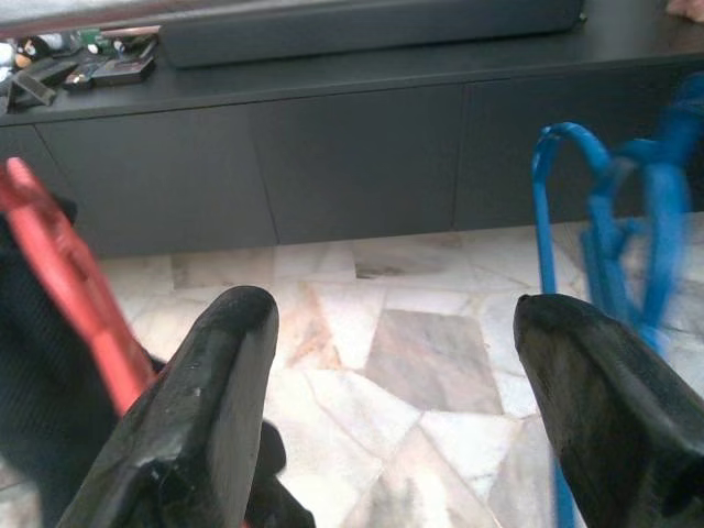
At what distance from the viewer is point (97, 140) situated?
86.3 centimetres

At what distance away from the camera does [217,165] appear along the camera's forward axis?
35.56 inches

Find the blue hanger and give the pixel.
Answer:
(616, 253)

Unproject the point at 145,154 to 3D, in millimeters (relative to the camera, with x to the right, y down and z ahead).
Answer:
(-419, -218, 884)

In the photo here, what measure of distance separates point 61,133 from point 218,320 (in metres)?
0.983

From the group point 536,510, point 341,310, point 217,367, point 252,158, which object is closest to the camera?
point 217,367

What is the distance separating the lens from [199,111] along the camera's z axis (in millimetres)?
829

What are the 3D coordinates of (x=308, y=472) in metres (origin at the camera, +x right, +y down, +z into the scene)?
(-0.089, 0.388, 0.830)

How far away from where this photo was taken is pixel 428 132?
34.20 inches

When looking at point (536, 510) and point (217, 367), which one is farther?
point (536, 510)

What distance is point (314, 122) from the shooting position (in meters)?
0.847

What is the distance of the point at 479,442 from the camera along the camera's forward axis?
0.841 meters

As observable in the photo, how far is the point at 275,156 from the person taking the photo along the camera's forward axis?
2.926ft

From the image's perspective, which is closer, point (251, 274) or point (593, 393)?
point (593, 393)

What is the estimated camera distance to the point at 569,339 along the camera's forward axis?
0.255 ft

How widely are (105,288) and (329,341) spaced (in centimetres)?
83.0

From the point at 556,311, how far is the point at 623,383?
0.074 feet
